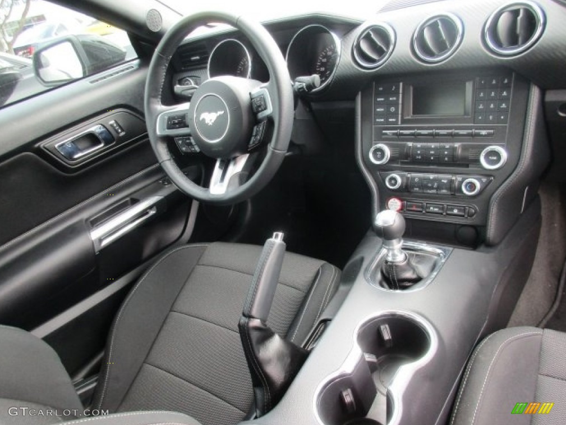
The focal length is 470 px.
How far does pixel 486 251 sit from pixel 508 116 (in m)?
0.33

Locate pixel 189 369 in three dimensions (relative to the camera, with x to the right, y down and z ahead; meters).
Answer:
(-0.23, 0.38, 1.14)

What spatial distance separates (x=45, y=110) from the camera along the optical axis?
1356 millimetres

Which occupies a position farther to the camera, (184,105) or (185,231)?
(185,231)

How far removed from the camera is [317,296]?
1219mm

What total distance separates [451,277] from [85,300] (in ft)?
3.32

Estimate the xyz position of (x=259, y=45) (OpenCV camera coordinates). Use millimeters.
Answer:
(-54, -380, 1079)

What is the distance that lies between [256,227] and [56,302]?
841mm

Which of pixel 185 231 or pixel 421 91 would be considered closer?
pixel 421 91

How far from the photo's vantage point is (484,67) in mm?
1091

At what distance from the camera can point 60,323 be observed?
1302mm

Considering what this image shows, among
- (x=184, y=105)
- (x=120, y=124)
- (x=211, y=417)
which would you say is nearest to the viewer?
(x=211, y=417)

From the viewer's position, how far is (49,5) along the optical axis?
4.60ft

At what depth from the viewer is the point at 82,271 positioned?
1.35 m

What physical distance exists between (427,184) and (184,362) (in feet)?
2.49

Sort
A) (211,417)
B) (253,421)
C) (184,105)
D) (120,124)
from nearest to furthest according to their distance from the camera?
(253,421), (211,417), (184,105), (120,124)

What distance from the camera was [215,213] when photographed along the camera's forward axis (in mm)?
1837

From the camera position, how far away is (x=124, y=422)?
1.56ft

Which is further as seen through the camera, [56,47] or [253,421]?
[56,47]

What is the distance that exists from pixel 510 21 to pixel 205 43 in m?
0.92

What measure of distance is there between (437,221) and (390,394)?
1.90 feet

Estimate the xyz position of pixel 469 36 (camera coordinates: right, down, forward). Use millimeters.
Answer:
(428, -404, 1087)

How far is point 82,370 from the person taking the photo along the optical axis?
137 cm
